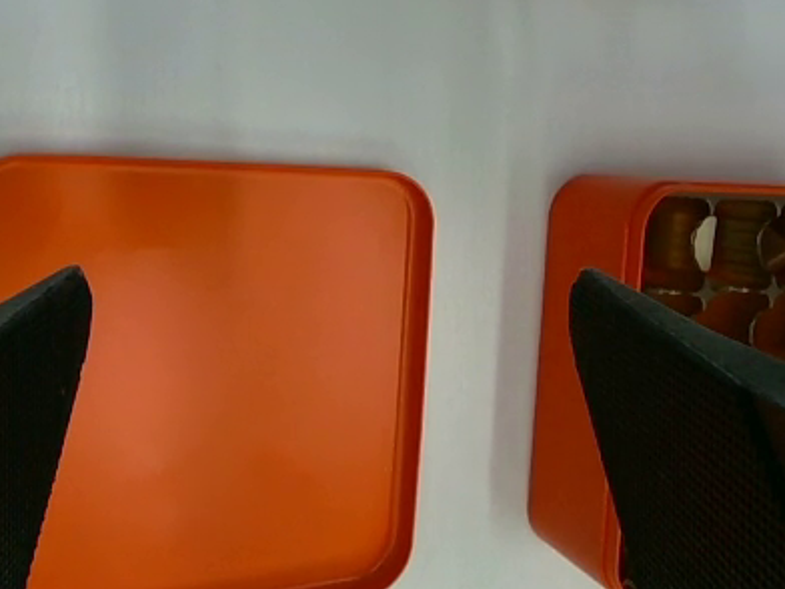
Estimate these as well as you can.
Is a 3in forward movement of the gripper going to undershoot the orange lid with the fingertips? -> no
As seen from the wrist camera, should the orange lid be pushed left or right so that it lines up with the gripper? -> right
